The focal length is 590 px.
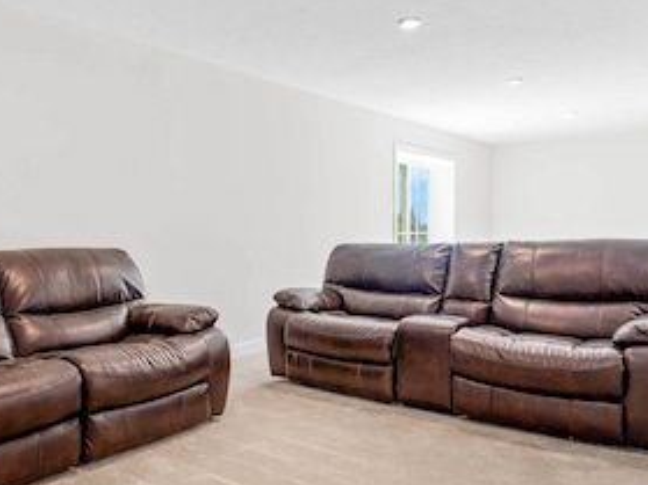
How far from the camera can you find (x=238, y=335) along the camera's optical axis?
16.2ft

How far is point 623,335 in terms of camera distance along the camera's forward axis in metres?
3.20

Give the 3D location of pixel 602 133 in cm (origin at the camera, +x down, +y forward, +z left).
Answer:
(-146, 887, -364)

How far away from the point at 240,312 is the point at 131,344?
2.01 m

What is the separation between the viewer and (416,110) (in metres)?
6.81

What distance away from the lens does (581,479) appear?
2709 mm

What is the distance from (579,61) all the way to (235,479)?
4.29m

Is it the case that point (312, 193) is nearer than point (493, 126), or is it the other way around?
point (312, 193)

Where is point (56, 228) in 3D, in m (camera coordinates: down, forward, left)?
(-0.09, 3.51, 1.71)

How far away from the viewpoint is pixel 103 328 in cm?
316

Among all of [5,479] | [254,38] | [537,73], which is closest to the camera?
[5,479]

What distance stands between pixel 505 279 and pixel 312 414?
1567 millimetres

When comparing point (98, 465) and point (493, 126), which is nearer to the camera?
point (98, 465)

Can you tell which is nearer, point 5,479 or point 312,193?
point 5,479

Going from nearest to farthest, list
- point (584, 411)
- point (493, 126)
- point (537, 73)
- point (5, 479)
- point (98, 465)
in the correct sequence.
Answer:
1. point (5, 479)
2. point (98, 465)
3. point (584, 411)
4. point (537, 73)
5. point (493, 126)

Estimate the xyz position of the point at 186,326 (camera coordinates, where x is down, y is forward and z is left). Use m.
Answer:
(0.46, 3.14, 0.77)

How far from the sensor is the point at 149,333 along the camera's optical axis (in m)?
3.27

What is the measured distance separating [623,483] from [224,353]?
1.92 m

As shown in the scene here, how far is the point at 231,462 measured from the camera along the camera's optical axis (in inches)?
105

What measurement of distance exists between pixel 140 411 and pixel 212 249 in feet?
6.84

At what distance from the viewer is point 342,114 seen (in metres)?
6.19

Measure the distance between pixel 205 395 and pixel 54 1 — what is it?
240 centimetres

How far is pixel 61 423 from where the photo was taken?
2.39 m
